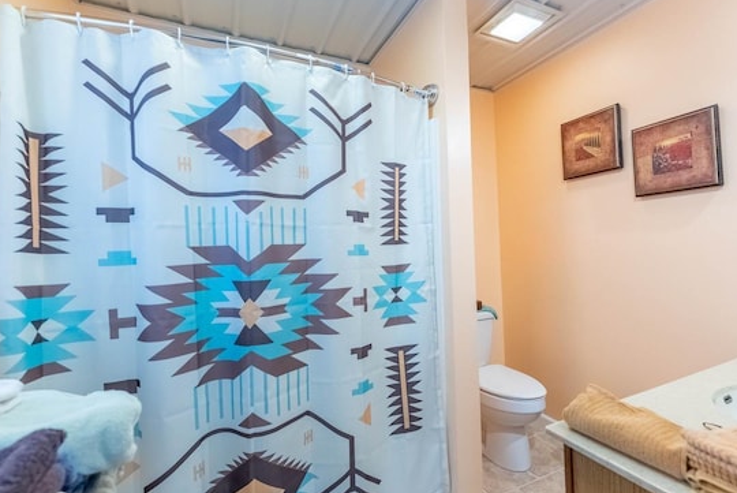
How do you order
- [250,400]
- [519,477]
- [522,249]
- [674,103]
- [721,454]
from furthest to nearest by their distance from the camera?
1. [522,249]
2. [519,477]
3. [674,103]
4. [250,400]
5. [721,454]

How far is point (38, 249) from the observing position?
3.39 ft

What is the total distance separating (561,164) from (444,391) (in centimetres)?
148

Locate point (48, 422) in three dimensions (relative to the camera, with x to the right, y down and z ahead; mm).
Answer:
(-476, 263, 563)

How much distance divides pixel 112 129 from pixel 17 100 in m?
0.20

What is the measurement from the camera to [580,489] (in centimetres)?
78

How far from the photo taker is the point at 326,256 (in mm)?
1323

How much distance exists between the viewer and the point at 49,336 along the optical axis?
104 centimetres

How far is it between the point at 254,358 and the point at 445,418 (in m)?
0.86

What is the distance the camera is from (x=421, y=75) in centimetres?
162

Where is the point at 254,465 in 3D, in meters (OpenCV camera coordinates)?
(-0.37, 0.73, 1.20)

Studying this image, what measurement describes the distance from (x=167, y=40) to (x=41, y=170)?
0.53 m

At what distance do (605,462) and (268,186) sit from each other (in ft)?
3.90

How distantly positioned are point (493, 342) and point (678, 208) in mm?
1351

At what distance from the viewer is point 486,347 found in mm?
2077

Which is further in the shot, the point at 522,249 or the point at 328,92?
the point at 522,249

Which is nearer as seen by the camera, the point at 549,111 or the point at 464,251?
the point at 464,251

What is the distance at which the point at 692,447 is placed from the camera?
1.92 feet

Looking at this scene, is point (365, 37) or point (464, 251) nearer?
point (464, 251)

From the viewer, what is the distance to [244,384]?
1212 millimetres

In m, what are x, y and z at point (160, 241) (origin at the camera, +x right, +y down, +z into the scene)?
(-0.63, -0.02, 1.11)

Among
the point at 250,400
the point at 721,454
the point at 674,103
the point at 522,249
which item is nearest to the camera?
the point at 721,454

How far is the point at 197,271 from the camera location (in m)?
1.16
